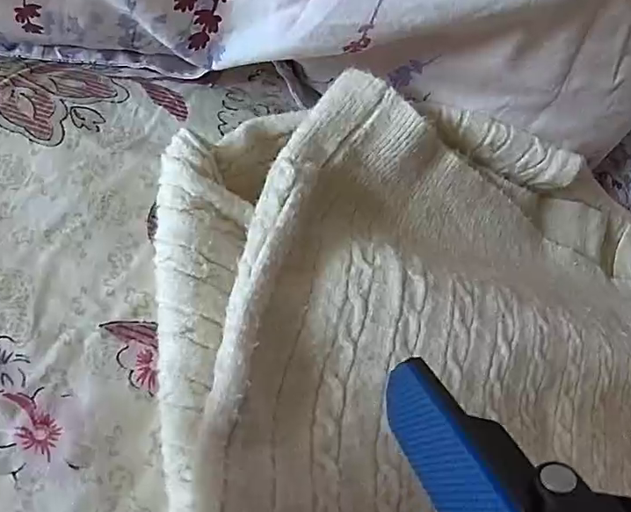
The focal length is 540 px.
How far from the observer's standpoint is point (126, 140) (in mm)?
178

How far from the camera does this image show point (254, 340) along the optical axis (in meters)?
0.144

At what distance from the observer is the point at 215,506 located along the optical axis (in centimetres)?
11.4

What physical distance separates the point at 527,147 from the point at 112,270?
0.165 m

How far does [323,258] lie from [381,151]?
46 mm

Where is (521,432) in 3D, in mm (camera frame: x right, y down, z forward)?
(72, 58, 165)

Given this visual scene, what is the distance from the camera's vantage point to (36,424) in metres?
0.123

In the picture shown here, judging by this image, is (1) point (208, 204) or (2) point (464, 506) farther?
(1) point (208, 204)

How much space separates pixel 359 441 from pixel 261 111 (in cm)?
13.3

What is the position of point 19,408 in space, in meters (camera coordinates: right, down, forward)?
(-0.076, 0.043, 0.124)

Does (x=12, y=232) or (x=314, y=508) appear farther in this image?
(x=12, y=232)

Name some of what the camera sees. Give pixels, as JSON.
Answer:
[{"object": "cream cable-knit sweater", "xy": [434, 313]}]

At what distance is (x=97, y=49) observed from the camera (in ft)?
0.609

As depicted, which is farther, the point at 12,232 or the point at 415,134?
the point at 415,134

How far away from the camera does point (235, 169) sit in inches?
6.96

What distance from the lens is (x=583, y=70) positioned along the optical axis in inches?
7.44

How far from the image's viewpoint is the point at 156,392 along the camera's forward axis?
144mm

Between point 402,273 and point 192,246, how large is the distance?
0.066 meters
